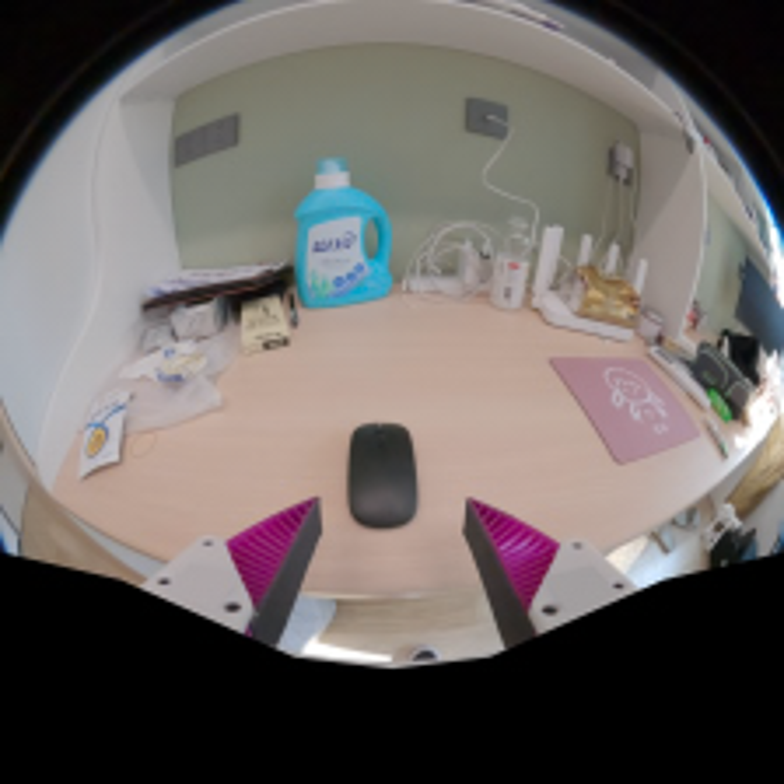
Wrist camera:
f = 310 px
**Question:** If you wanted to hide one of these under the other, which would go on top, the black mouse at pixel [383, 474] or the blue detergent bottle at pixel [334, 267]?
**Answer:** the blue detergent bottle

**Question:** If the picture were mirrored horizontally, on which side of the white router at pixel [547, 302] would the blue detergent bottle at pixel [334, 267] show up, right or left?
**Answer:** right

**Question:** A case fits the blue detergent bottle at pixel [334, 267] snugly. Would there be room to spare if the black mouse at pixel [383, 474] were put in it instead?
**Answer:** yes

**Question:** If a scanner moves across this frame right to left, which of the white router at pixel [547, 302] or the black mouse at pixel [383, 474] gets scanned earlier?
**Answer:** the white router

